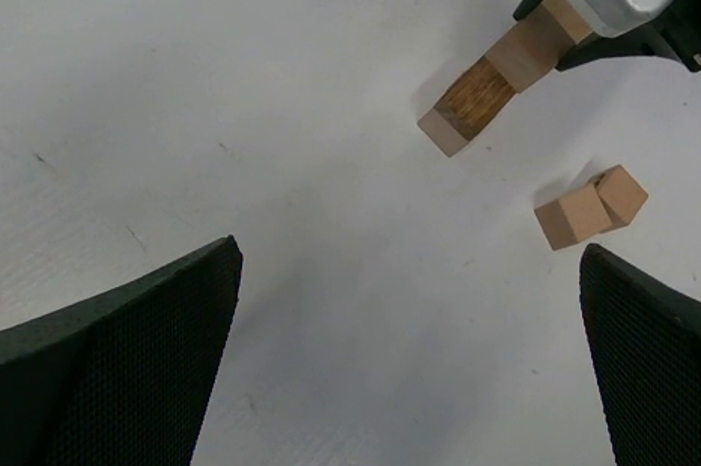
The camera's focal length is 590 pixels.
Input: The dash-marked wood block at column 623, row 197 closer than 40 centimeters to the fingertips? Write 1 for yes and 0 for no.
Output: 1
